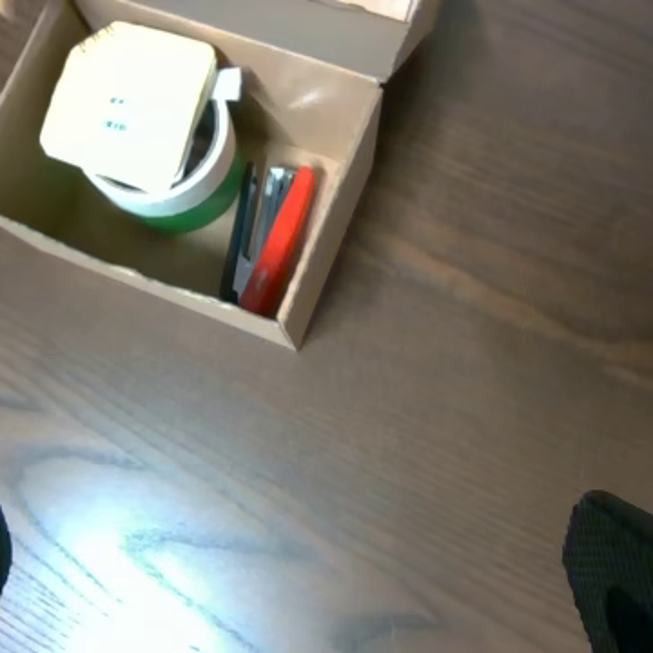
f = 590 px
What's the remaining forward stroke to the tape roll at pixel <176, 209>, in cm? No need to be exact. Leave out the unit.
26
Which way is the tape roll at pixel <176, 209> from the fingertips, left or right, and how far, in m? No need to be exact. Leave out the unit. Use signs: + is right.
-0.06
